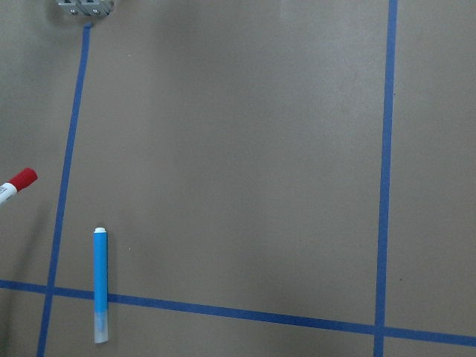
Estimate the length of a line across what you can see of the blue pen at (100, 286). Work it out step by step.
Real size: about 13.3 cm
Edges: (99, 227), (101, 342)
Size in pixels = sqrt((101 - 99)^2 + (342 - 227)^2) = 115 px
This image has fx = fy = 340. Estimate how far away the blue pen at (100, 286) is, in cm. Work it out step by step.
Distance from the camera = focal length * real size / size in pixels = 340 * 13.3 / 115 = 39.3 cm
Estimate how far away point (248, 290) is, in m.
0.398
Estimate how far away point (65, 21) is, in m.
0.480
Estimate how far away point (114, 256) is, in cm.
42.4
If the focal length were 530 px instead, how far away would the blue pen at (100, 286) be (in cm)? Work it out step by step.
Distance from the camera = focal length * real size / size in pixels = 530 * 13.3 / 115 = 61.3 cm
